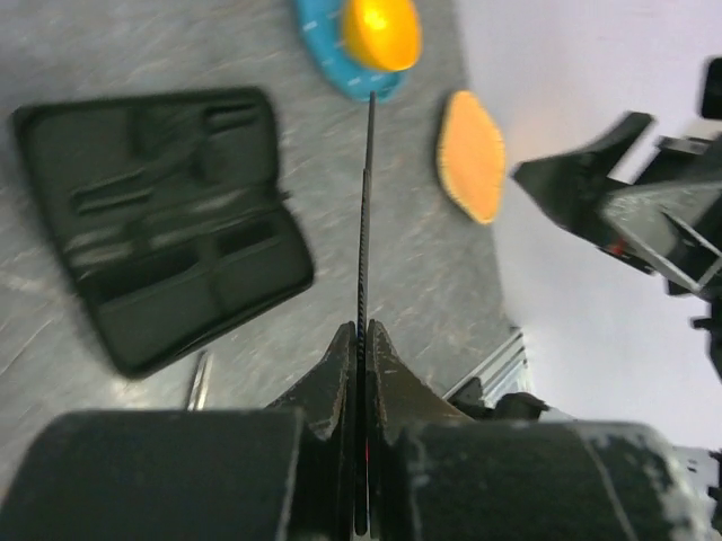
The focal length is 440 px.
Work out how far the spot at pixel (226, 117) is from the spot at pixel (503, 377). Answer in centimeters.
roughly 69.7 centimeters
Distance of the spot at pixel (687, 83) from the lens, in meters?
roughly 0.653 meters
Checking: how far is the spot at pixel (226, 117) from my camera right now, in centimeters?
roughly 39.7 centimeters
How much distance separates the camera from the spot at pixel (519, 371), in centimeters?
roughly 91.5 centimeters
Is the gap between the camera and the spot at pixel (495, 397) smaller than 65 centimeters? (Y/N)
N
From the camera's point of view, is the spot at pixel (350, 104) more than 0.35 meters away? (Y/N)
Y
